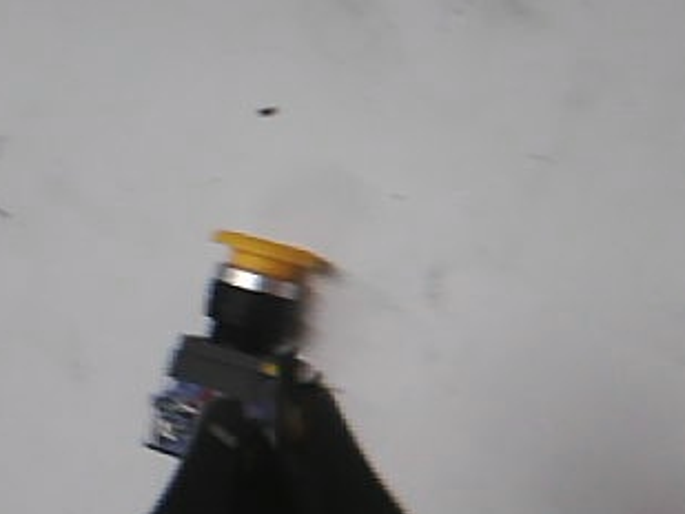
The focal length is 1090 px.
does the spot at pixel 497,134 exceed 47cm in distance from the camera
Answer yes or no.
No
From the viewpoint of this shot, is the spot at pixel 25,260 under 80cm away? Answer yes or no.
Yes
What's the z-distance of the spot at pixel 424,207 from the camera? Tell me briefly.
The spot at pixel 424,207 sits about 37.5cm away.
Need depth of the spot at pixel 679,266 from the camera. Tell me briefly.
Its depth is about 35.0cm.
